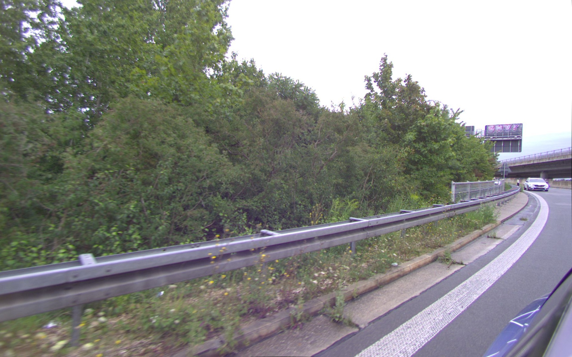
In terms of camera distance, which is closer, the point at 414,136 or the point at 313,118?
the point at 313,118

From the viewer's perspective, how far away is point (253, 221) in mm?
7873

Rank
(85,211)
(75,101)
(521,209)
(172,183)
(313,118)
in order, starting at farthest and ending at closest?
(521,209) → (75,101) → (313,118) → (172,183) → (85,211)

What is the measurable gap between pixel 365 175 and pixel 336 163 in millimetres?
1192

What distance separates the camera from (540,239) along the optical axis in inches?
282

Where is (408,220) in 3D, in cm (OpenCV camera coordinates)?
(250, 87, 588)

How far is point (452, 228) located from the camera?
769 centimetres

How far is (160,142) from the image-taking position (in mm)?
5212

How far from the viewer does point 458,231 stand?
780 centimetres

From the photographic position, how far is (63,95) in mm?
9764

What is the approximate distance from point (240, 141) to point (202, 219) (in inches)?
105

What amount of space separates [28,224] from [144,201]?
1.77 meters

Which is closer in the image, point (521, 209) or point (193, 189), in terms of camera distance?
point (193, 189)

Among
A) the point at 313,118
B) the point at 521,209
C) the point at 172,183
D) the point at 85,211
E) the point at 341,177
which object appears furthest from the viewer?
the point at 521,209

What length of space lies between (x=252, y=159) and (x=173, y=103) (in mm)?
2647

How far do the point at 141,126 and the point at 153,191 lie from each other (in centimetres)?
121

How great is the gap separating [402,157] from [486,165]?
19830mm

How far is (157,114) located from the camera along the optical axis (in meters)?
6.05

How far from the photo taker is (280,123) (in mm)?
7875

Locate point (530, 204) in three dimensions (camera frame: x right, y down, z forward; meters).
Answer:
(13.36, 1.53, 15.91)

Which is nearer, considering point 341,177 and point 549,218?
point 341,177

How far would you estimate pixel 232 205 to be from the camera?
21.7 ft

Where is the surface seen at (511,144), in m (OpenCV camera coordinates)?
(35.39, -4.55, 45.58)
